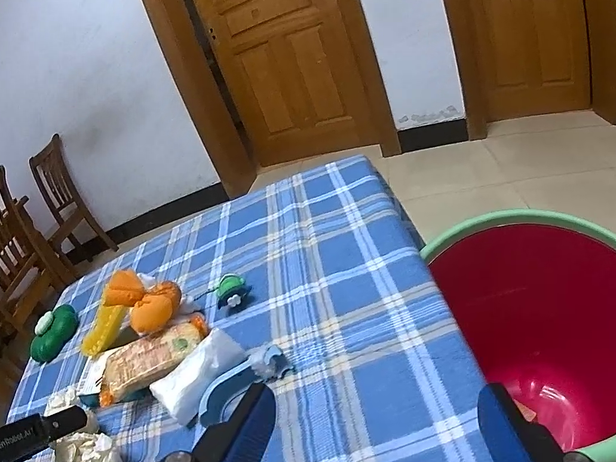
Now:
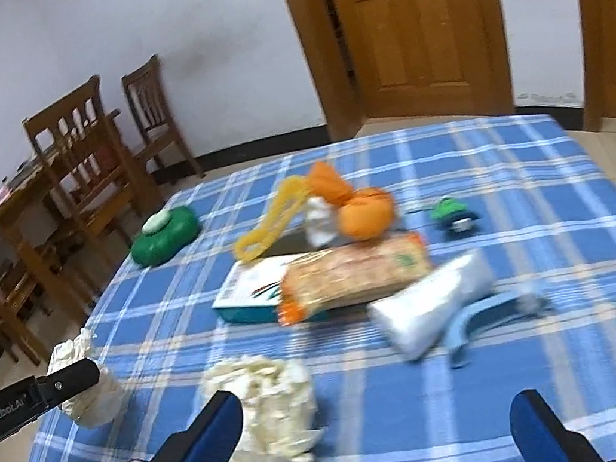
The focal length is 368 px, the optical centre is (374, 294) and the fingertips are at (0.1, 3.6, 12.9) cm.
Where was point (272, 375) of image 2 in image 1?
[91, 446]
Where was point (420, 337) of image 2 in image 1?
[183, 408]
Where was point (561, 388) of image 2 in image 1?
[286, 442]
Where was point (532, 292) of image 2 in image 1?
[262, 359]
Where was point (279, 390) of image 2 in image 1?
[91, 457]
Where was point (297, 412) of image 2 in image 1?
out of view
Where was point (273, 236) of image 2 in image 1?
[108, 332]
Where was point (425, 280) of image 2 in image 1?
[184, 361]
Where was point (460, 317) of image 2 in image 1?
[209, 388]
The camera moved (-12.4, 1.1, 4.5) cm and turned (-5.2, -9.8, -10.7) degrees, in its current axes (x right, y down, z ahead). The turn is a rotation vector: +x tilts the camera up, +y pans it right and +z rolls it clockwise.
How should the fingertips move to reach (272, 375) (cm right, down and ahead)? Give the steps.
In image 1: (91, 446)
Lens distortion: too large to triangulate
Depth by eye: about 17.1 cm
Right of the camera: about -5.0 cm
Down from the camera: about 3.9 cm
Offset = (right, down, depth) - fingertips = (-5.0, 3.9, 17.1) - (0.1, 3.6, 12.9) = (-5.1, 0.3, 4.2) cm
Between the fingers? no
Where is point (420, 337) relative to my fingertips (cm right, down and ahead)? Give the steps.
In image 1: (183, 408)
Lens distortion: too large to triangulate
Depth by eye: about 19.3 cm
Right of the camera = (x - centre x) * depth / focal length = (420 - 374) * 19.3 / 368 = 2.4 cm
Down from the camera = (y - centre y) * depth / focal length = (337 - 294) * 19.3 / 368 = 2.3 cm
Offset = (right, down, depth) - fingertips = (2.4, 2.3, 19.3) - (0.1, 3.6, 12.9) = (2.3, -1.3, 6.4) cm
Between the fingers? no
